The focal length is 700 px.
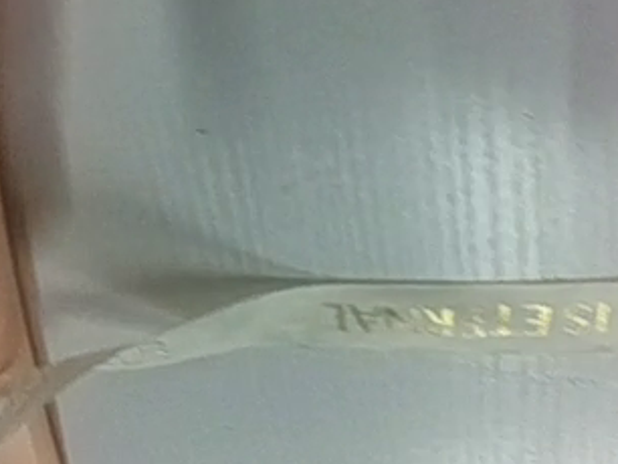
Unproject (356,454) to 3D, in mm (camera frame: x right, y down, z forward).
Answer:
(15, 73, 220)

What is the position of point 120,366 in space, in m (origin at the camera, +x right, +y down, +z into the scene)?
(-0.063, 0.046, 0.226)

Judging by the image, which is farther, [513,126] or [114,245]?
[114,245]

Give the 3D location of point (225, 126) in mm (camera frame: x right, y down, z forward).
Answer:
(-21, -26, 171)

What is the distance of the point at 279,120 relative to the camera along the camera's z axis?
0.166m

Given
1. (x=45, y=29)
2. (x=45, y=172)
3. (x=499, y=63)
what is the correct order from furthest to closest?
(x=45, y=172)
(x=45, y=29)
(x=499, y=63)

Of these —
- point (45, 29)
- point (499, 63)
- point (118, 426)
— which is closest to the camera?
point (499, 63)

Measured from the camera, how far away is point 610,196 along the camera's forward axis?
155mm

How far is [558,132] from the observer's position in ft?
0.493

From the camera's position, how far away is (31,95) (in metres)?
0.181

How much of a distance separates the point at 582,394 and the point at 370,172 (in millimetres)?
90

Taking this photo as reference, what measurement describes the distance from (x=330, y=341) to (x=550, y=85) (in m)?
0.095

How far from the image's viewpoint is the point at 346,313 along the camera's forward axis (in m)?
0.191

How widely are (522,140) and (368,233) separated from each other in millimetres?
46

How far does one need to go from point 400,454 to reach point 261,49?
13.4 cm

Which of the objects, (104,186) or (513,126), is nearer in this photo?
(513,126)

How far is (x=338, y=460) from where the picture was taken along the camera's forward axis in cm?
22.3

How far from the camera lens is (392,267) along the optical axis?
180 mm

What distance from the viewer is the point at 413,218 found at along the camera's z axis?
0.561ft

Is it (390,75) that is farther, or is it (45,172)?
(45,172)

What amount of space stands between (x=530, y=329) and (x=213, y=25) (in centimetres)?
11.3

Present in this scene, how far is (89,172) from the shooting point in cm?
18.9

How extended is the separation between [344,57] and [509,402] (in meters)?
0.110
